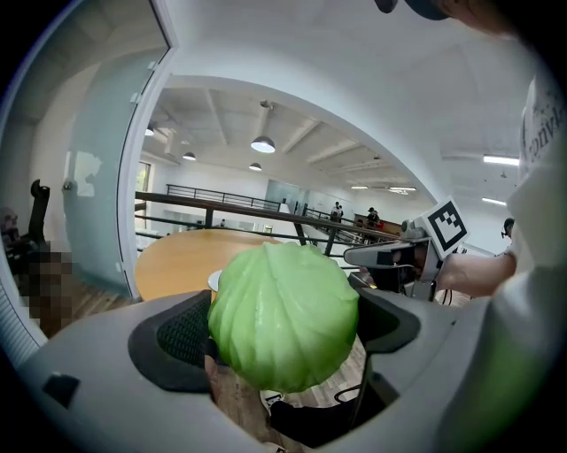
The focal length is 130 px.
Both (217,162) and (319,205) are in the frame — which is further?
(319,205)

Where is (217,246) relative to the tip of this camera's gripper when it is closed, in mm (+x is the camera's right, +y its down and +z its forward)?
(-410, 85, 673)

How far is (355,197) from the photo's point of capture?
775.2 centimetres

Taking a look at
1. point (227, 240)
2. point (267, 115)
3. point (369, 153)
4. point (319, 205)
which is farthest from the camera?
point (319, 205)

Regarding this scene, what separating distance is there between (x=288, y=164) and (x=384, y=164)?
175.71 inches

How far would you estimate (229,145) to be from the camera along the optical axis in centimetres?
577.2

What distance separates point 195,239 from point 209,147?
679.1cm

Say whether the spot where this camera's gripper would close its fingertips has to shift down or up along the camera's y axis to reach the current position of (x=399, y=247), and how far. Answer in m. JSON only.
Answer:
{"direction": "up", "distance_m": 0.021}

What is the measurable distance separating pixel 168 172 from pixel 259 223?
527.5 cm

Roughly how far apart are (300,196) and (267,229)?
100.40 inches

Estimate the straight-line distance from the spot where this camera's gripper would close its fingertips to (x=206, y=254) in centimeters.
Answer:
69.0

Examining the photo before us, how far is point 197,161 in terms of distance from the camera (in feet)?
18.220

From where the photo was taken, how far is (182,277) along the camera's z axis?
43.3 cm

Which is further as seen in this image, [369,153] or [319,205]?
[319,205]

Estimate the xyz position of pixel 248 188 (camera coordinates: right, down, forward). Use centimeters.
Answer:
(-167.7, -184.9, 652.0)

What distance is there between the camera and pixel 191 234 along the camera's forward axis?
85.2cm

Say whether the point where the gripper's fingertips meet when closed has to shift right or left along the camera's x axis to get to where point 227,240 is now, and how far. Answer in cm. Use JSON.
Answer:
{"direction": "left", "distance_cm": 39.9}

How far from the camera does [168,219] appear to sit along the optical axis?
1016mm

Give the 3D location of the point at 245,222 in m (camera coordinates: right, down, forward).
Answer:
(-1.770, -0.092, 6.463)

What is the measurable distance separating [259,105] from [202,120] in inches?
90.31

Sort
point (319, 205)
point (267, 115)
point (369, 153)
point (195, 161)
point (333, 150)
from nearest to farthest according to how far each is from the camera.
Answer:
point (267, 115)
point (369, 153)
point (333, 150)
point (195, 161)
point (319, 205)

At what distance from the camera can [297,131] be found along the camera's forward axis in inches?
168.78

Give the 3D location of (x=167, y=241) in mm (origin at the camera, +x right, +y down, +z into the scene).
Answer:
(-688, 107, 660)

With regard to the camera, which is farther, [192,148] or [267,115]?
[192,148]

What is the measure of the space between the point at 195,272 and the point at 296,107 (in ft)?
5.508

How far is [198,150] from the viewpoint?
541.4 centimetres

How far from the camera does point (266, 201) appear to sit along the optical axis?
673.9 cm
